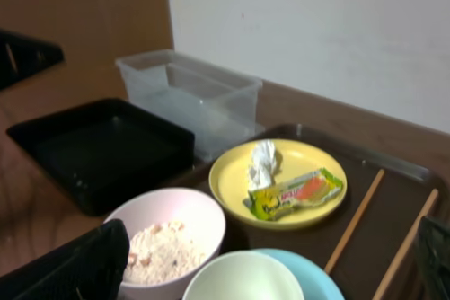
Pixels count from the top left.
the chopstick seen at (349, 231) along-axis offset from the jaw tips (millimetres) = 188
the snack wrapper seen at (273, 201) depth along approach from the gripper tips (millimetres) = 224
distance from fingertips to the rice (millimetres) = 230
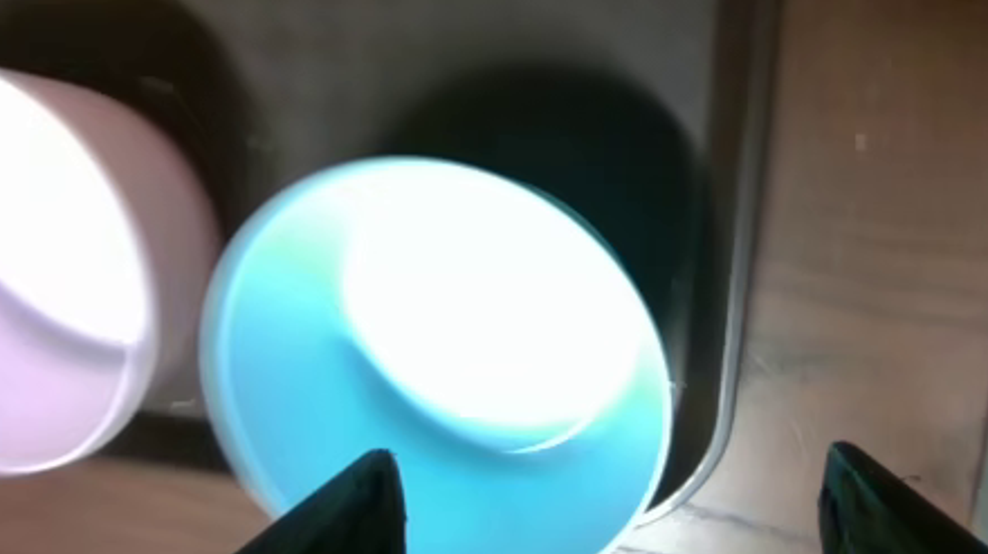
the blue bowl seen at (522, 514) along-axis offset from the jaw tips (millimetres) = 86
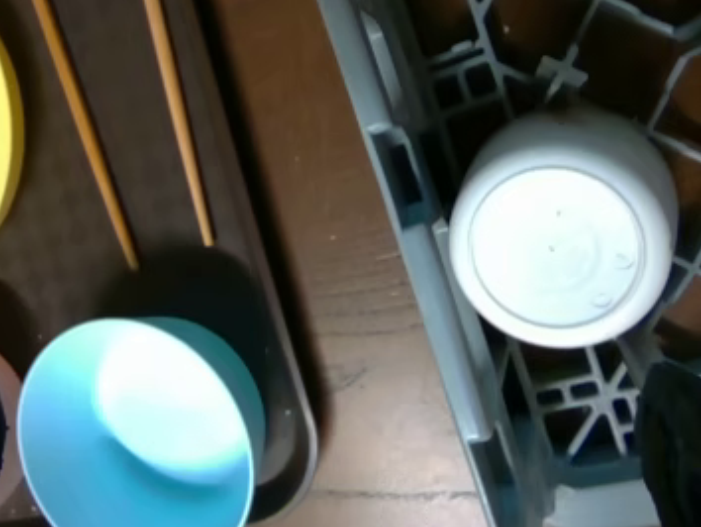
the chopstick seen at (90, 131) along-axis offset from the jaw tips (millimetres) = 236
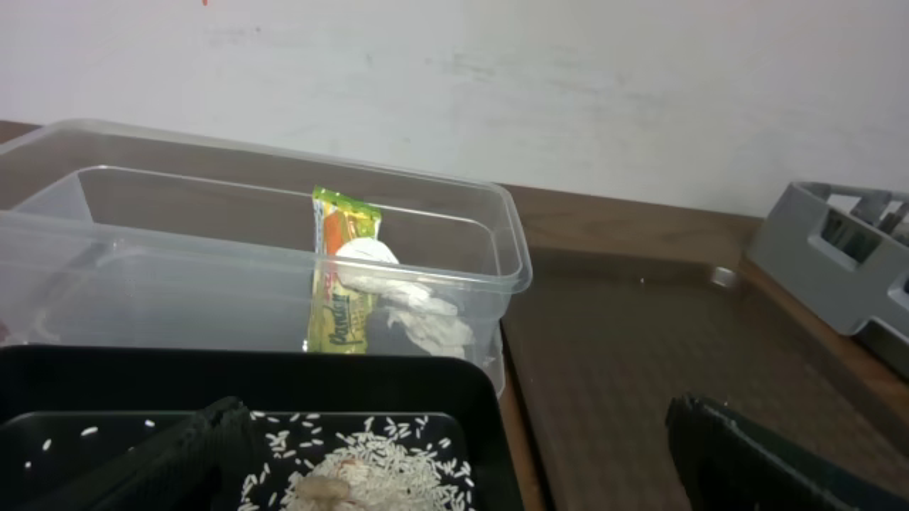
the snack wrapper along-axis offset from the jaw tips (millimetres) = 249
